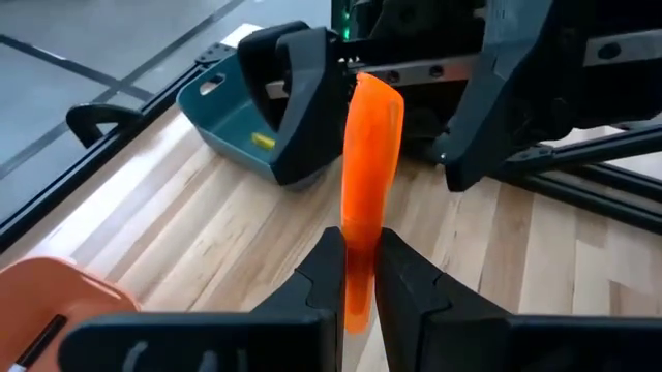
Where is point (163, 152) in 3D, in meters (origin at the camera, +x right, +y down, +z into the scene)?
(-0.240, -0.052, 0.471)

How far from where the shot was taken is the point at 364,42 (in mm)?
165

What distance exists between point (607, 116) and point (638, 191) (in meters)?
0.426

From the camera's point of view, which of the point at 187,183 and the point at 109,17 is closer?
the point at 187,183

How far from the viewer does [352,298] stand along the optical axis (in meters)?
0.096

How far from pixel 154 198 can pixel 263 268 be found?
0.175m

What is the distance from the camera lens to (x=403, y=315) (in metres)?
0.076

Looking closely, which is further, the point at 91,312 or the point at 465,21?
the point at 91,312

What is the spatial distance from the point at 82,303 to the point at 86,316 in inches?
0.56

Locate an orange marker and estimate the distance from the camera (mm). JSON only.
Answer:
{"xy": [369, 144], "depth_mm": 81}

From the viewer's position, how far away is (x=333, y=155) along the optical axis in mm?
153

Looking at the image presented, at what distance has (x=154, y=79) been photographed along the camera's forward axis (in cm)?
182.0

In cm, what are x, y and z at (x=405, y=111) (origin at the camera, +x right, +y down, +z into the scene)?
(4.0, -4.3, 18.3)

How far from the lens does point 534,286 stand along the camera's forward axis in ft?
1.208

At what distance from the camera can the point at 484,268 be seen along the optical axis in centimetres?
38.0

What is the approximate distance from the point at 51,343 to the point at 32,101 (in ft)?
6.456

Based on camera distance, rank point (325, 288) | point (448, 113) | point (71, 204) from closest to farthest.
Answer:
point (325, 288) < point (448, 113) < point (71, 204)

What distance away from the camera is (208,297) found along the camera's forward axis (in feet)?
1.158
